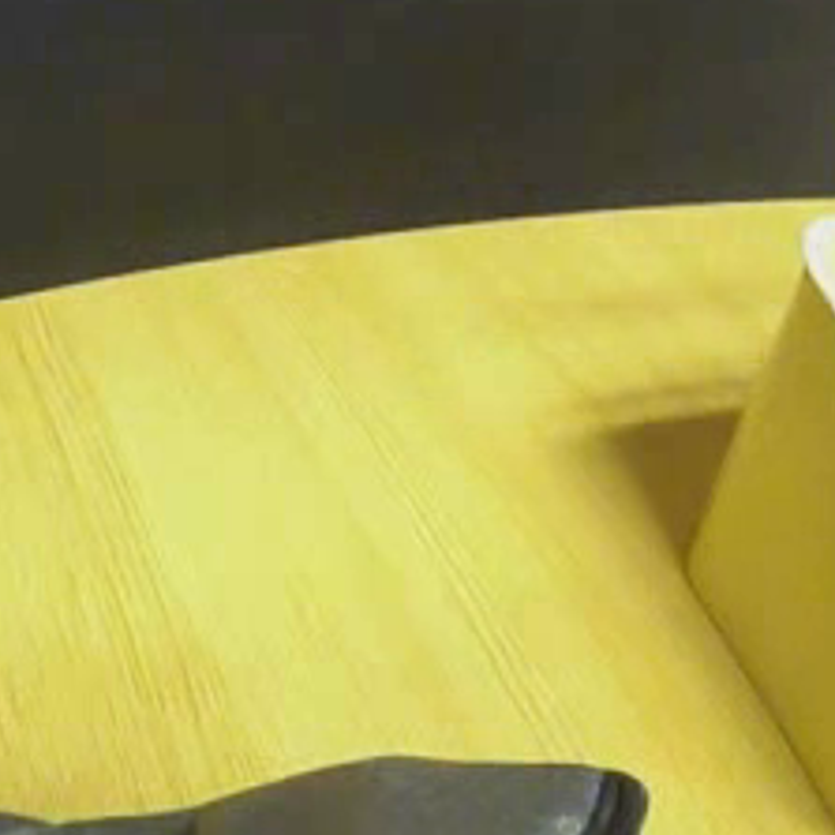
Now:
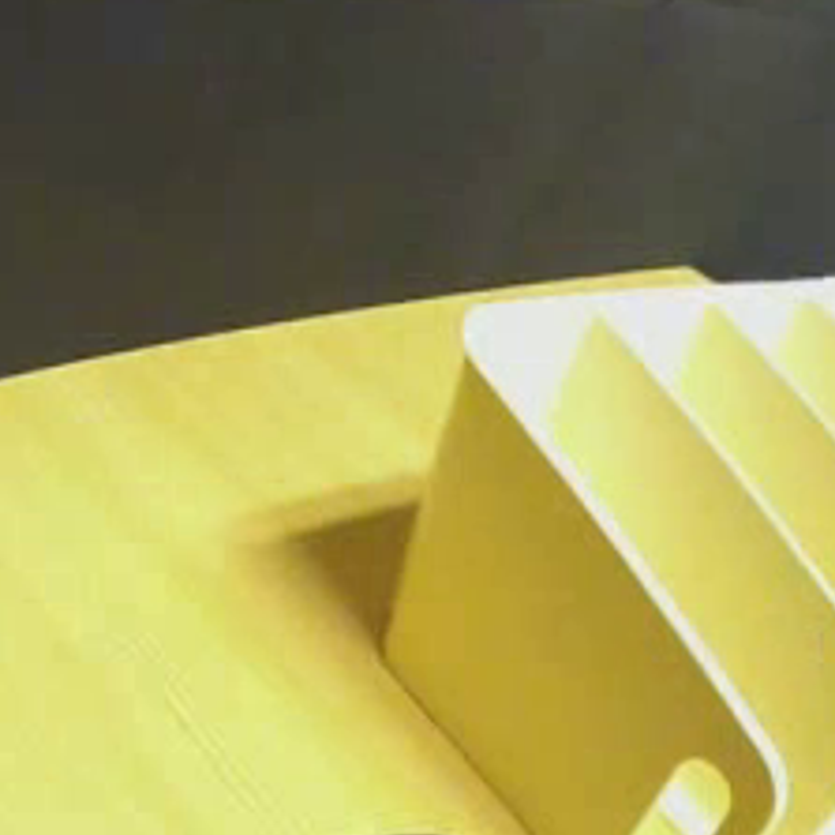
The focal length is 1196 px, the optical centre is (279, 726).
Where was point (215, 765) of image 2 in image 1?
[495, 664]
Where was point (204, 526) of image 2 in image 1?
[517, 413]
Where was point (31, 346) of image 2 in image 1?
[357, 213]
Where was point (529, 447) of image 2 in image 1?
out of view
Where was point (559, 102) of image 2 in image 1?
out of view
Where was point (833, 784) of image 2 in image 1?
out of view
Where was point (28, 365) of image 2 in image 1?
[352, 232]
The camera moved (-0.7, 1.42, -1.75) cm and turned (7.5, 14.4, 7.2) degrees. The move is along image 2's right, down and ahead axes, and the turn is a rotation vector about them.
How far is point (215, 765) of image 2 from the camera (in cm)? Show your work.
Match in image 1: (495, 664)
Lens distortion: too large to triangulate
Estimated depth ~ 50.6 cm
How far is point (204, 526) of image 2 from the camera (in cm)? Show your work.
Match in image 1: (517, 413)
Lens distortion: too large to triangulate
Estimated depth ~ 61.3 cm
